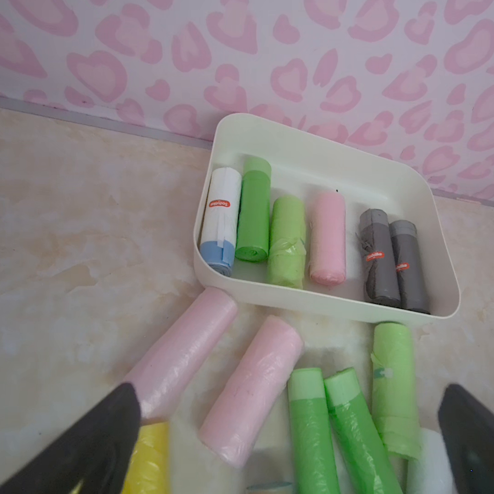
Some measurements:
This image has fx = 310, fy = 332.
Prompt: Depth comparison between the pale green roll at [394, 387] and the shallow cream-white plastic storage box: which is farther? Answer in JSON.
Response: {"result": "shallow cream-white plastic storage box"}

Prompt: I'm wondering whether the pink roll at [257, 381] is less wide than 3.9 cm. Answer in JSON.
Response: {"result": false}

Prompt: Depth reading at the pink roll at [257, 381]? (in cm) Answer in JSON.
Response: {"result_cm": 30.6}

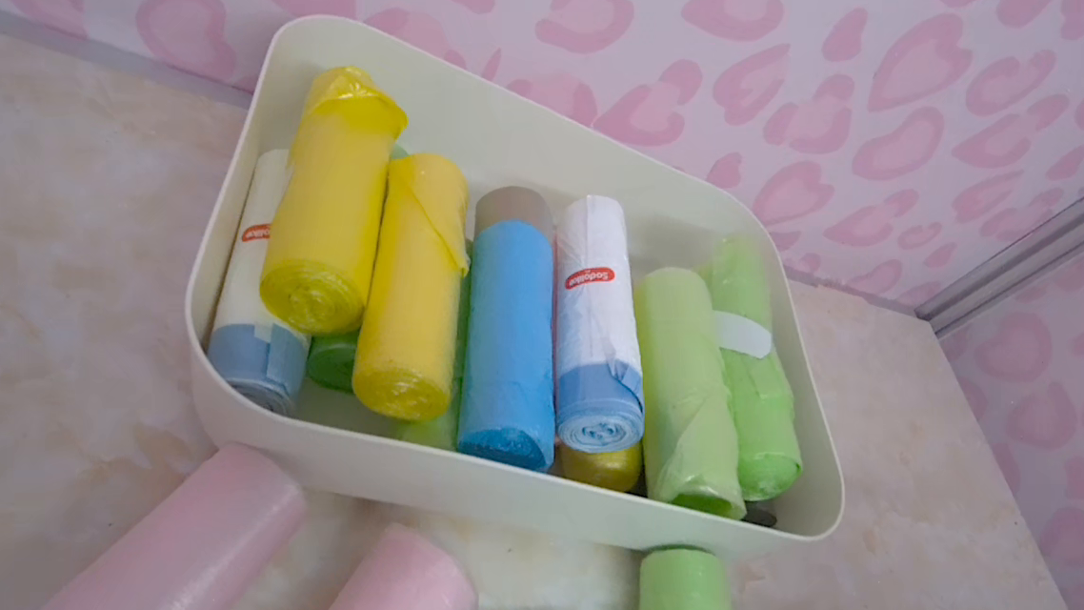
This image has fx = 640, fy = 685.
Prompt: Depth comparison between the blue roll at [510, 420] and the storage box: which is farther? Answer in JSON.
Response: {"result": "storage box"}

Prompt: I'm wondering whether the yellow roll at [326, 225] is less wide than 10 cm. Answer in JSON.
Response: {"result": true}

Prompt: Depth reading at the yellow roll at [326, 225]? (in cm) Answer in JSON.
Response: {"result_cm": 28.4}

